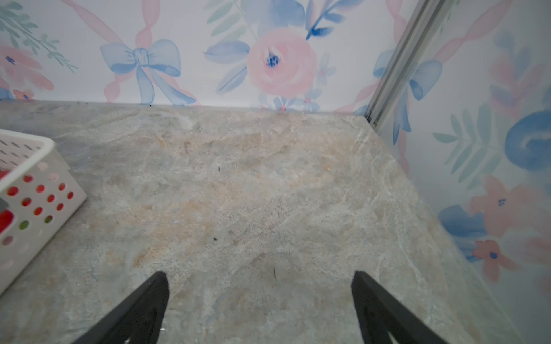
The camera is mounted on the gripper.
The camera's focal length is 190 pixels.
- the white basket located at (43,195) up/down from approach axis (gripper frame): down by 20 millimeters
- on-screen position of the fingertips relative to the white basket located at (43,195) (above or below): below
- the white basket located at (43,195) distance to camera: 197 millimeters
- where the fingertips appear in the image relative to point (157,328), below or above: above
